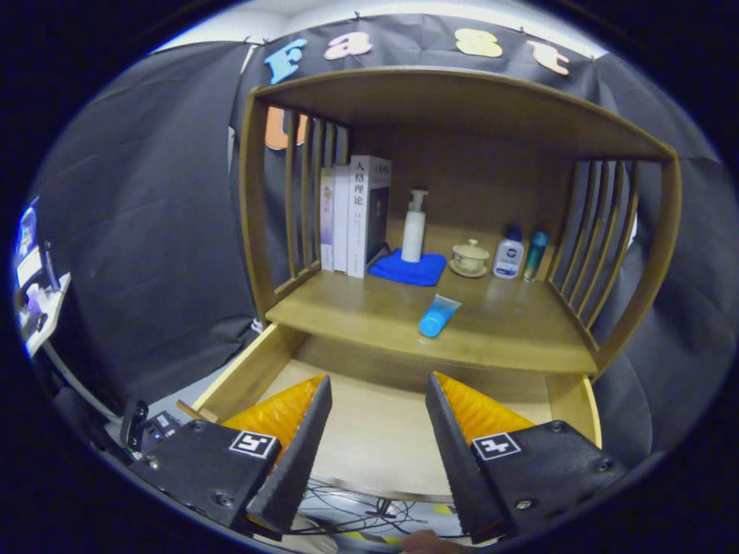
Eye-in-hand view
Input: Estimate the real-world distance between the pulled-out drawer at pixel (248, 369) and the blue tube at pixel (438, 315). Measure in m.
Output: Looks like 0.290 m.
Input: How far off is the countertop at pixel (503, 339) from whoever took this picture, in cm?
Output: 31.4 cm from the camera.
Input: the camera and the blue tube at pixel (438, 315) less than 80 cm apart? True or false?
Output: true
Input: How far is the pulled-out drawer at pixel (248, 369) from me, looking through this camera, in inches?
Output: 11.6 in from the camera.
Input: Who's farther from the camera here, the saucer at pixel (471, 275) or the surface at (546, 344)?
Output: The saucer at pixel (471, 275) is further.
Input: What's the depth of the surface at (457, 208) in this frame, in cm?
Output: 50.2 cm, roughly.
